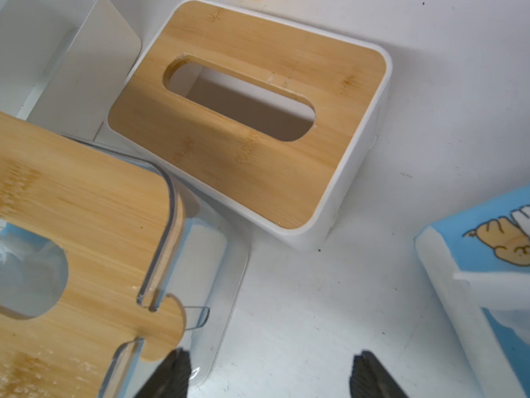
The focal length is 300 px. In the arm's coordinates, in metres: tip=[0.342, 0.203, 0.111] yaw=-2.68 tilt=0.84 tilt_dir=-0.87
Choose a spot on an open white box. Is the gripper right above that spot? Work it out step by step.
Open white box: pixel (42, 45)
Spot straight below the gripper: (308, 340)
Error right in the image ≈ -0.291 m
Error up in the image ≈ 0.283 m
Image right, in the arm's axes = (cos(yaw), sin(yaw)) = (cos(-2.68), sin(-2.68)) = (-0.895, -0.445)
Image up, in the arm's axes = (-sin(yaw), cos(yaw)) = (0.445, -0.895)
Move = error right * image right + error up * image up = -0.291 * (-0.895, -0.445) + 0.283 * (0.445, -0.895) = (0.386, -0.124) m
Goal = tip + move = (0.342, 0.203) + (0.386, -0.124) = (0.728, 0.079) m
Length of the move = sqrt(0.386^2 + (-0.124)^2) = 0.405 m
Lined up (within 0.02 m)? 0.405 >= 0.02, so no
